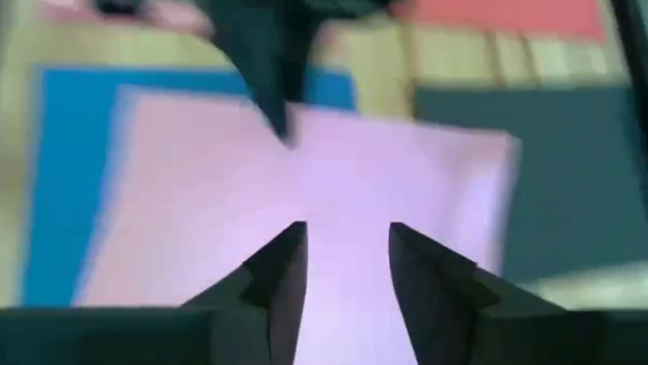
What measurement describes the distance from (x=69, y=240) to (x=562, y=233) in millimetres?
490

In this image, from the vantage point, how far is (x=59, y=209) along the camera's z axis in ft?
0.931

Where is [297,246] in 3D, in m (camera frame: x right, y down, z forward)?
(-0.006, 0.016, 0.083)

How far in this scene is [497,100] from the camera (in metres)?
0.397

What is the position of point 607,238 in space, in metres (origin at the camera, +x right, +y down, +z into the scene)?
(0.324, 0.064, 0.383)

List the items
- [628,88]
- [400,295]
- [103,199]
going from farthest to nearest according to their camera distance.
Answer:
[628,88] > [103,199] > [400,295]

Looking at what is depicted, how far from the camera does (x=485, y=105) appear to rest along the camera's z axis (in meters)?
0.392

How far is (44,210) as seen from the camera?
0.923 ft

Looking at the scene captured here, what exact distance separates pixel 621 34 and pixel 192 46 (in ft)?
1.811

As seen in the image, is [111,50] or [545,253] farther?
[545,253]

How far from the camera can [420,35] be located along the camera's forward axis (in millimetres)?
397

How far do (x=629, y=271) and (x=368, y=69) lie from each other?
1.222ft

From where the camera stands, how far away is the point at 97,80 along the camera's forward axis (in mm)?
314

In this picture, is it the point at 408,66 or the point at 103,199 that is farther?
the point at 408,66

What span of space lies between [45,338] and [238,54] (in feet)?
0.551

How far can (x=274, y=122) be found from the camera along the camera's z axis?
7.69 inches

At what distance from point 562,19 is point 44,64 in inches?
23.84

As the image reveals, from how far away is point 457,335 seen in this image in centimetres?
6.5

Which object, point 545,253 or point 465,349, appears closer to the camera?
point 465,349

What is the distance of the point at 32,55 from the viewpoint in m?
0.308

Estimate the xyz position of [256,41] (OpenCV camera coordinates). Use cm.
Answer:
(-3.6, -7.5, 17.7)

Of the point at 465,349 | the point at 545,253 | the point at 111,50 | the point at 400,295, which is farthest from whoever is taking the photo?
the point at 545,253

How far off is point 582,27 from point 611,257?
0.303 meters
